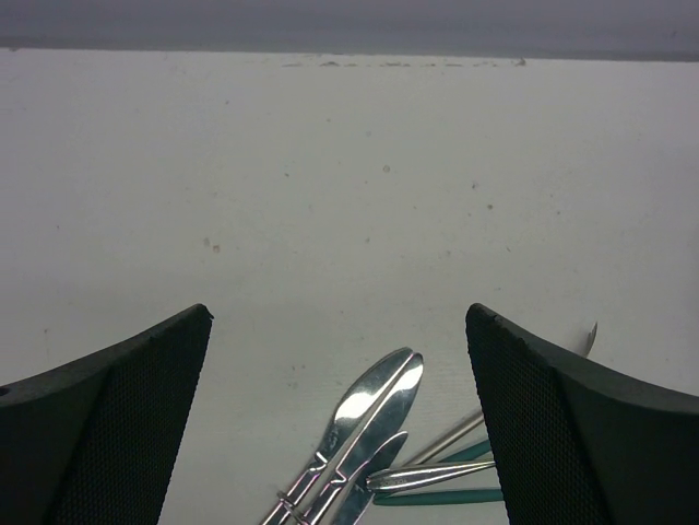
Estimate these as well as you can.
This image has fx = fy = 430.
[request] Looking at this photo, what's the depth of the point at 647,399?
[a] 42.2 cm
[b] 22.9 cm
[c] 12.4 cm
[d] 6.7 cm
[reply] [d]
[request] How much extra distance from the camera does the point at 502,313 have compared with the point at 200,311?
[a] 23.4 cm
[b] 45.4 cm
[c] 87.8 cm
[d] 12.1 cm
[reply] [a]
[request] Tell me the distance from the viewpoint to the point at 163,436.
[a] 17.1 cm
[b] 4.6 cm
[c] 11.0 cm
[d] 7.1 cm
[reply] [c]
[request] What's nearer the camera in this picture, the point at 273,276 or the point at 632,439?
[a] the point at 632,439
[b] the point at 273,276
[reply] [a]
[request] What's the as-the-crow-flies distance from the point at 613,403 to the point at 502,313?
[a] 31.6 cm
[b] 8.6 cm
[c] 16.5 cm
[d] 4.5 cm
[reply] [a]
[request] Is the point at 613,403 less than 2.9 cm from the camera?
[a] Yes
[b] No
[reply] [b]
